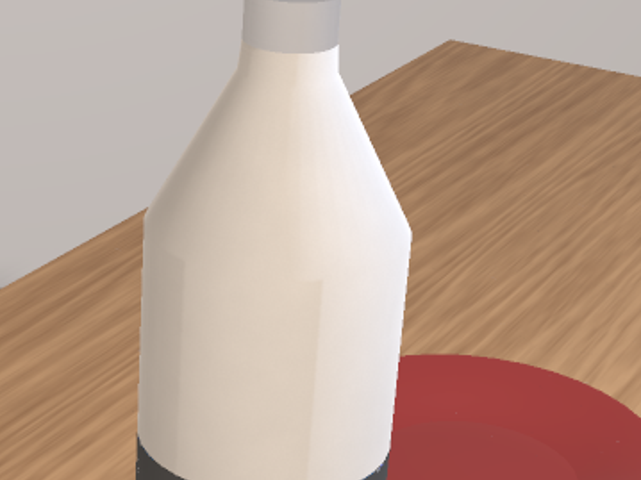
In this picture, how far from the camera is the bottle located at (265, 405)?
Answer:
The depth is 538 millimeters.
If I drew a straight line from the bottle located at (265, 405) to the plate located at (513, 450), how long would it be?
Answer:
Around 385 millimeters, point to point.
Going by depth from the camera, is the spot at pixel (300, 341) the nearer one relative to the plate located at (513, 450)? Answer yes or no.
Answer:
Yes.
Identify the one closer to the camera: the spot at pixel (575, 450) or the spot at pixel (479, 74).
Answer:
I'd say the spot at pixel (575, 450).
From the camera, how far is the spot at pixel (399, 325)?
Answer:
It's roughly 561 millimeters from the lens.
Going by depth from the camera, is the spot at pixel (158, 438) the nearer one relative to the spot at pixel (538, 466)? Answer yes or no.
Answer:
Yes.
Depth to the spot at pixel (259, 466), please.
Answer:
Looks like 546 millimeters.
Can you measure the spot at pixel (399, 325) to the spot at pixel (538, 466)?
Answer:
349 millimeters
